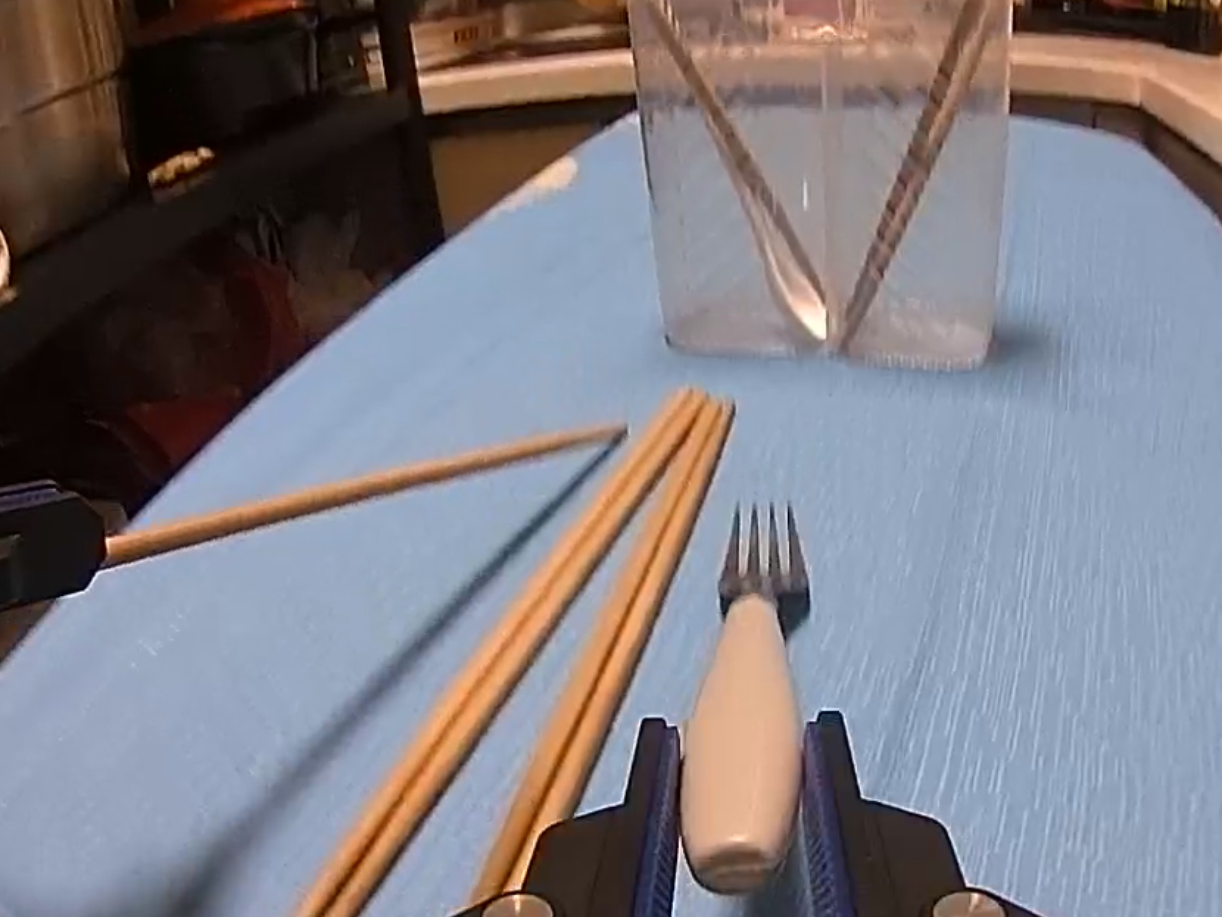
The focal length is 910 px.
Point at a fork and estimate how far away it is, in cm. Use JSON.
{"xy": [742, 744], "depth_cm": 12.3}
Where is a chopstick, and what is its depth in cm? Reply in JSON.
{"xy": [482, 683], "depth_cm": 22.8}
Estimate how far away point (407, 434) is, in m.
0.34
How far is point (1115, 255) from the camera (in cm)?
46.0
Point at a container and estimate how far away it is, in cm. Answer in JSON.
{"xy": [825, 72], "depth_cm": 31.1}
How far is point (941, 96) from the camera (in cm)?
30.8
